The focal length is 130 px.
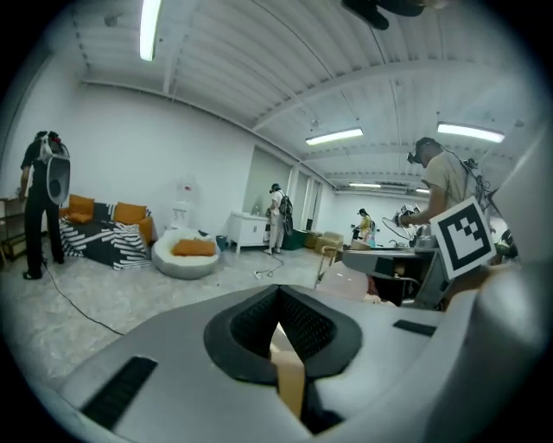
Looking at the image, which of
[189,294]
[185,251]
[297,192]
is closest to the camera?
[189,294]

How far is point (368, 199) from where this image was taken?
456.4 cm

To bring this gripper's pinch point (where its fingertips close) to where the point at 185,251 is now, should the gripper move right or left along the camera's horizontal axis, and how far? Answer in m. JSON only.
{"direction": "left", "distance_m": 1.209}

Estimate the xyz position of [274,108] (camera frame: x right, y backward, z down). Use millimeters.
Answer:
(-66, -2041, -2120)

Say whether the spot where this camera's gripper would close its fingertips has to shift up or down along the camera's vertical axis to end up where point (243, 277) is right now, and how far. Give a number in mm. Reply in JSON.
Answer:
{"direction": "down", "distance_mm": 743}

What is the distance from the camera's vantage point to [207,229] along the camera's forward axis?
2508 mm

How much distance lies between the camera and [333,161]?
3.700 m

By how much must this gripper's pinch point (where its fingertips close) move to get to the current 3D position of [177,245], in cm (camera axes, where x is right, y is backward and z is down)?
(-135.6, -137.6, 29.1)

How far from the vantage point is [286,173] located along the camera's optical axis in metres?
3.946

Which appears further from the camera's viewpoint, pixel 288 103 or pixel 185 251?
pixel 288 103

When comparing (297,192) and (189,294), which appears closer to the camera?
(189,294)

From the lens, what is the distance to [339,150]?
10.010 feet

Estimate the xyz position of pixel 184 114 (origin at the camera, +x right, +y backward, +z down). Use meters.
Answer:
(-1.769, -1.748, -1.996)

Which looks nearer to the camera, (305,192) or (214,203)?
(214,203)

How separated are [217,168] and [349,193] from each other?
5029 millimetres

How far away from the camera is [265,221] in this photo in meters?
2.918

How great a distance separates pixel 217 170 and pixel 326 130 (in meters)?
2.479

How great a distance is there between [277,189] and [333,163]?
7.520 feet

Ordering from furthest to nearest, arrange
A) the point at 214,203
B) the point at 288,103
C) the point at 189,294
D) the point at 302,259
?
1. the point at 302,259
2. the point at 214,203
3. the point at 288,103
4. the point at 189,294

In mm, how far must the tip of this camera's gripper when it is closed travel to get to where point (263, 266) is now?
2214

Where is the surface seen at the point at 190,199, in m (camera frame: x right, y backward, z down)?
(-1.543, -2.042, -0.359)

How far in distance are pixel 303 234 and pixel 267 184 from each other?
1.795 meters

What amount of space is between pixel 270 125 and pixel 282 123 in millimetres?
319

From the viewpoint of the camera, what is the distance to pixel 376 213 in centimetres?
432.1

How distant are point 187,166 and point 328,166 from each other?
4.131m

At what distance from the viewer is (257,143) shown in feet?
9.747

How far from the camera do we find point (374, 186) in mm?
4028
